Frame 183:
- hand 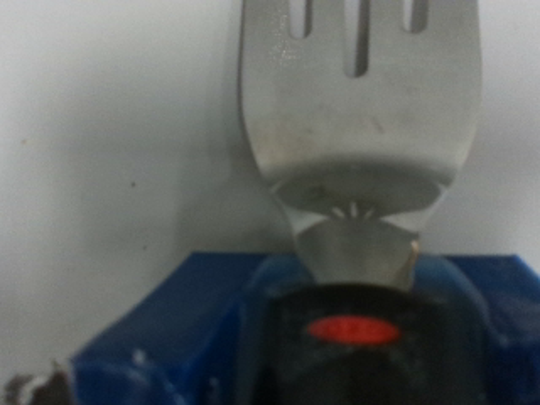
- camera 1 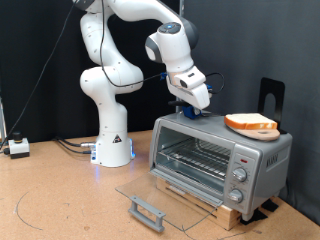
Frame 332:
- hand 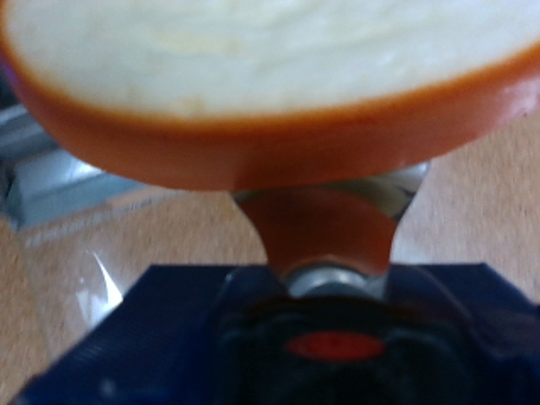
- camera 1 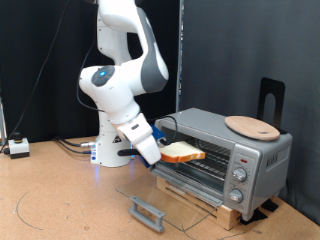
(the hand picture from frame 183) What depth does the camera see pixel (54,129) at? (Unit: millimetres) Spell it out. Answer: one hundred three millimetres
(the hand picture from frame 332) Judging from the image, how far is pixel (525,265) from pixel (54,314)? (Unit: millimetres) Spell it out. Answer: two hundred twenty-one millimetres
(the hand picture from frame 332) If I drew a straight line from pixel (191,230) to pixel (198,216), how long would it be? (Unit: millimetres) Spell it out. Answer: seven millimetres
